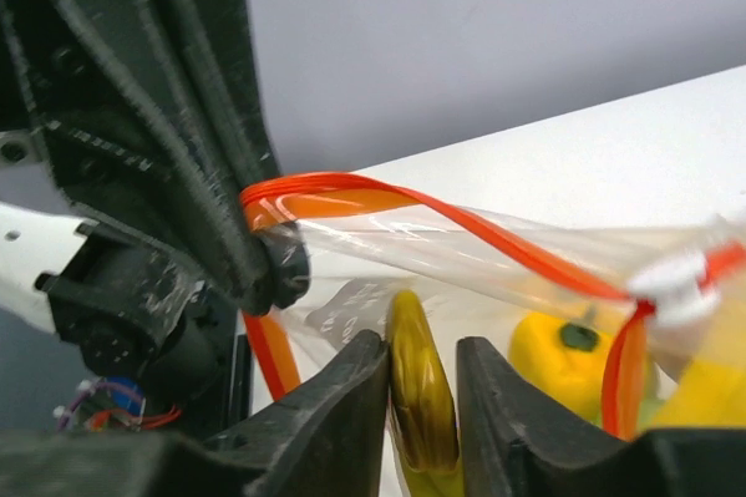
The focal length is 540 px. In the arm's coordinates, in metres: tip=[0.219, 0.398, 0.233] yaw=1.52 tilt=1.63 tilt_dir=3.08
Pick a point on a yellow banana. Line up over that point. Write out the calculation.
Yellow banana: pixel (422, 401)
Going straight down, the gripper lands at: (424, 346)
Error right in the image ≈ 0.002 m
Error up in the image ≈ -0.024 m
Image right, in the arm's axes = (cos(yaw), sin(yaw)) = (cos(1.52), sin(1.52)) = (0.051, 0.999)
Image up, in the arm's axes = (-sin(yaw), cos(yaw)) = (-0.999, 0.051)
Move = error right × image right + error up × image up = 0.002 × (0.051, 0.999) + (-0.024) × (-0.999, 0.051) = (0.024, 0.001) m
New position = tip + move = (0.219, 0.398) + (0.024, 0.001) = (0.243, 0.399) m
Length of the move = √(0.024² + 0.001²) = 0.024 m
Lined up already (within 0.02 m)? 0.024 ≥ 0.02, so no
